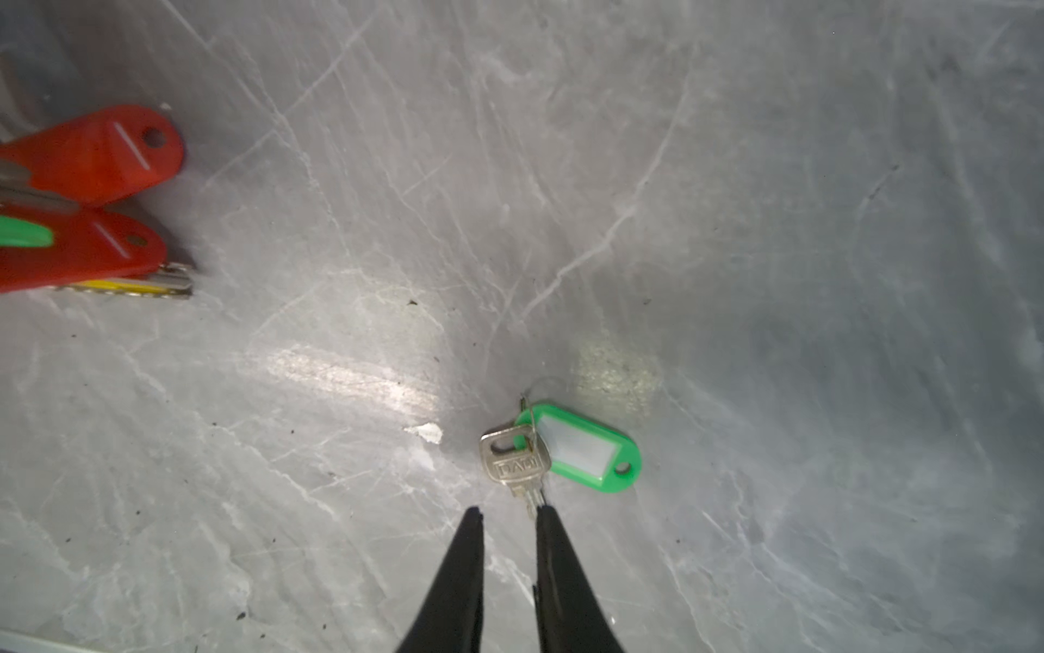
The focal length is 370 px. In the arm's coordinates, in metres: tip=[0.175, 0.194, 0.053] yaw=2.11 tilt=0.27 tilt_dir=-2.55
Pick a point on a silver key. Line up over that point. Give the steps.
Silver key: at (516, 468)
Spot straight below the gripper: (506, 441)
Offset right in the image ≈ 0.003 m
Offset up in the image ≈ -0.010 m
Image right, in the arm's axes = (cos(yaw), sin(yaw)) = (cos(2.11), sin(2.11)) = (-0.513, 0.858)
Image up, in the arm's axes = (-sin(yaw), cos(yaw)) = (-0.858, -0.513)
Move = offset right × image right + offset up × image up = 0.003 × (-0.513, 0.858) + (-0.010) × (-0.858, -0.513) = (0.007, 0.008) m
Target = tip + move = (0.175, 0.194) + (0.007, 0.008) = (0.182, 0.202) m
Distance to move = √(0.007² + 0.008²) = 0.011 m
Lined up already (within 0.02 m)? 0.011 < 0.02, so yes
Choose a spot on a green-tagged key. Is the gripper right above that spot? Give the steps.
Green-tagged key: at (596, 456)
Spot straight below the gripper: (506, 441)
Offset right in the image ≈ 0.032 m
Offset up in the image ≈ -0.006 m
Image right, in the arm's axes = (cos(yaw), sin(yaw)) = (cos(2.11), sin(2.11)) = (-0.513, 0.858)
Image up, in the arm's axes = (-sin(yaw), cos(yaw)) = (-0.858, -0.513)
Move = offset right × image right + offset up × image up = 0.032 × (-0.513, 0.858) + (-0.006) × (-0.858, -0.513) = (-0.011, 0.031) m
Target = tip + move = (0.175, 0.194) + (-0.011, 0.031) = (0.164, 0.225) m
Distance to move = √((-0.011)² + 0.031²) = 0.033 m
Lined up (within 0.02 m)? 0.033 ≥ 0.02, so no
